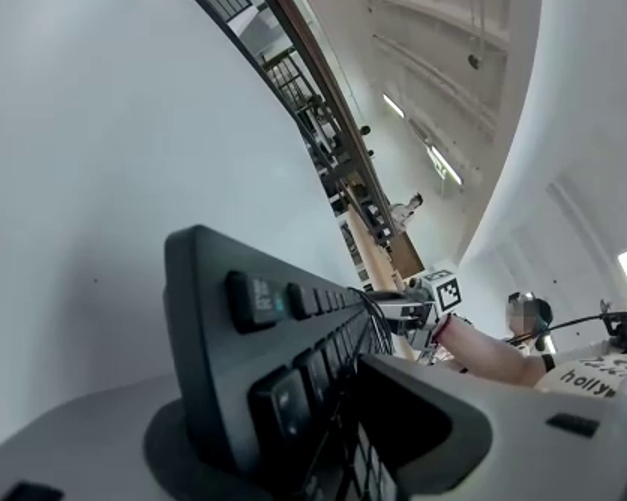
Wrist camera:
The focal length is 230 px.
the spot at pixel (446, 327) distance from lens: 1.3 ft.
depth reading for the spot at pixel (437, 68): 10.4 ft.
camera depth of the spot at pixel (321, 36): 13.8 ft.
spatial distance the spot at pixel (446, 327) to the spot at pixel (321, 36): 21.6 ft.
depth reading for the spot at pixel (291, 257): 0.9 ft.
